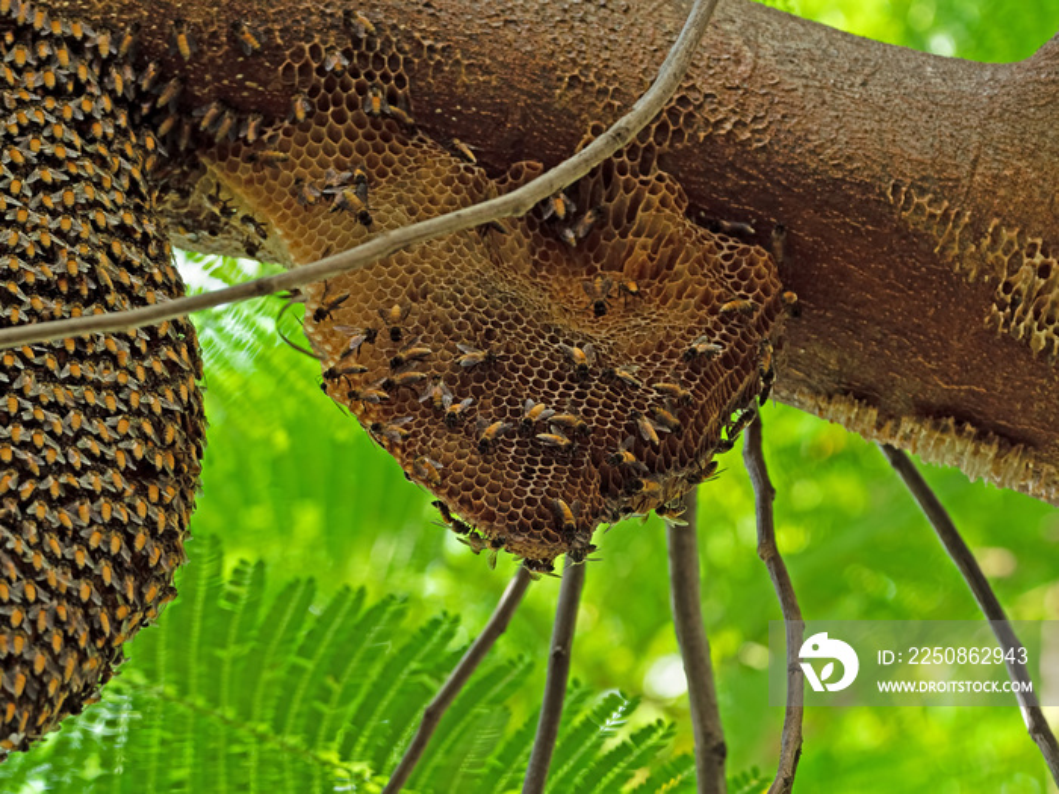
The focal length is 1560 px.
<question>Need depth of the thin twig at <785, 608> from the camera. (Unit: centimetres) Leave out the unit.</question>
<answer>68.3</answer>
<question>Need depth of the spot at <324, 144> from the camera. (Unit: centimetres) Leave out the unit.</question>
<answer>65.4</answer>
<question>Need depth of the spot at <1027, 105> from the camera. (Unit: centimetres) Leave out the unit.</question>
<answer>70.4</answer>
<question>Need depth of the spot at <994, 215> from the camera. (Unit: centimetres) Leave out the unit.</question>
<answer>68.6</answer>
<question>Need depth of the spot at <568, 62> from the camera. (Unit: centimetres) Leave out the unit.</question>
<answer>67.1</answer>
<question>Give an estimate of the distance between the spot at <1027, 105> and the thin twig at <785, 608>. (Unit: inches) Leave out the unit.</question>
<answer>9.9</answer>
